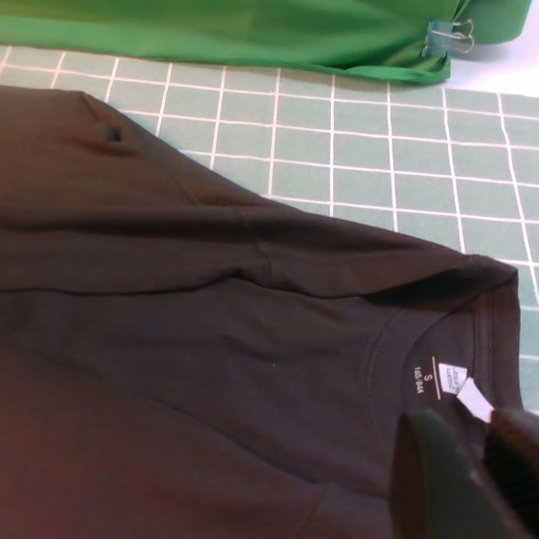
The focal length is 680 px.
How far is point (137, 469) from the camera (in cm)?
39.6
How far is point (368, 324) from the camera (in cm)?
45.8
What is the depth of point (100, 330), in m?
0.449
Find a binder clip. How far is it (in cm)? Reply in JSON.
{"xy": [451, 38], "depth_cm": 58.7}
